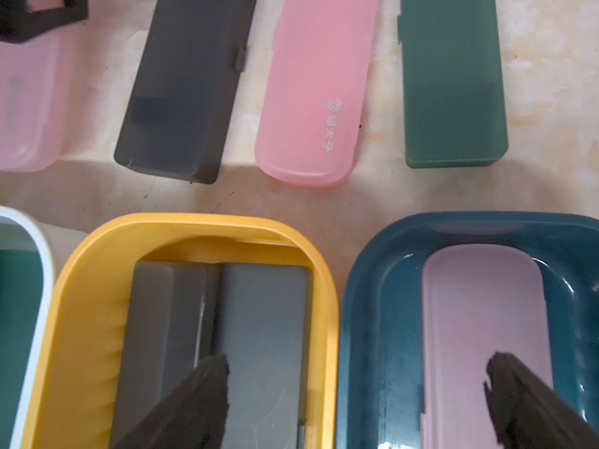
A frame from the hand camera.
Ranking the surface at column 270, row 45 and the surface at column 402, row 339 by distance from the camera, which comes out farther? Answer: The surface at column 270, row 45.
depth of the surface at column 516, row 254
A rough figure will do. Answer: 18cm.
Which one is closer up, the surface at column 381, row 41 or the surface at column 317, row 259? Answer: The surface at column 317, row 259.
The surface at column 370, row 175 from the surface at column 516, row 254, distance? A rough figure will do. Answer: 11cm.
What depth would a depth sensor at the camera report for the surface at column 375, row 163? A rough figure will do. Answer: 25cm.
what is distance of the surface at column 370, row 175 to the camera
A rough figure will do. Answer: 25cm.
